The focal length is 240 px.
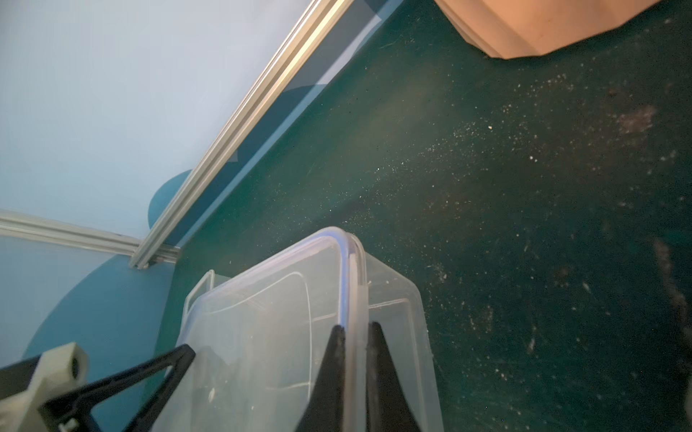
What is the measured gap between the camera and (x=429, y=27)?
0.864ft

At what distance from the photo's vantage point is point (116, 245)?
60.5cm

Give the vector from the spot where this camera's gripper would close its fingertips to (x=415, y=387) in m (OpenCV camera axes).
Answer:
(0.040, 0.053, 0.050)

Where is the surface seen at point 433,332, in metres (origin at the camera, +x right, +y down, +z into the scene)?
(0.058, 0.081, 0.163)

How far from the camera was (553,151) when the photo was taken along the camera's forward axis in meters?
0.148

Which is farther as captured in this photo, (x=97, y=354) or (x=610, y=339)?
(x=97, y=354)

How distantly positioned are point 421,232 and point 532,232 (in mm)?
71

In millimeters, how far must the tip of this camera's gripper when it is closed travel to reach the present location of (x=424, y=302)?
97

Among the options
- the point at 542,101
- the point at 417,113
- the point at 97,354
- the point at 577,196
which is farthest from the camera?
the point at 97,354

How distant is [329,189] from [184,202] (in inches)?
16.00

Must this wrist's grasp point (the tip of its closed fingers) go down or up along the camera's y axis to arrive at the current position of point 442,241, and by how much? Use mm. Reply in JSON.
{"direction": "up", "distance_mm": 25}

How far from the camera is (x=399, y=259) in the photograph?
19.9cm

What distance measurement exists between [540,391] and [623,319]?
4.9 cm

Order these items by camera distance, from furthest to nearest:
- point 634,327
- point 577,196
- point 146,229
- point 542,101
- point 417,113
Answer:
1. point 146,229
2. point 417,113
3. point 542,101
4. point 577,196
5. point 634,327

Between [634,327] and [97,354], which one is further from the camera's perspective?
[97,354]

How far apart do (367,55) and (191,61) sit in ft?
0.901

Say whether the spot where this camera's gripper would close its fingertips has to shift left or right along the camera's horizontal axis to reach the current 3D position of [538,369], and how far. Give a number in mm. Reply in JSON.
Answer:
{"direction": "right", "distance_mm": 96}

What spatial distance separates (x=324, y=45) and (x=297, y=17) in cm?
5.0

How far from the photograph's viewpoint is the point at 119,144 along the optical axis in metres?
0.453

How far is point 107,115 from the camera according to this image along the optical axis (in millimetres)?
414

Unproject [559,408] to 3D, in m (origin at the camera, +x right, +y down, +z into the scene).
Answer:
(0.100, 0.090, 0.114)

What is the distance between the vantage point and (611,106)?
0.444 feet

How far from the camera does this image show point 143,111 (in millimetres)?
421

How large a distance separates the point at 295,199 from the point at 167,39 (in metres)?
0.286

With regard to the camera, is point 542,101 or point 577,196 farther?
point 542,101

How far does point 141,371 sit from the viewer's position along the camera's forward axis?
0.651ft

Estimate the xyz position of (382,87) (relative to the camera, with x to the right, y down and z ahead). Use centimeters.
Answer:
(4.2, -12.9, 28.9)
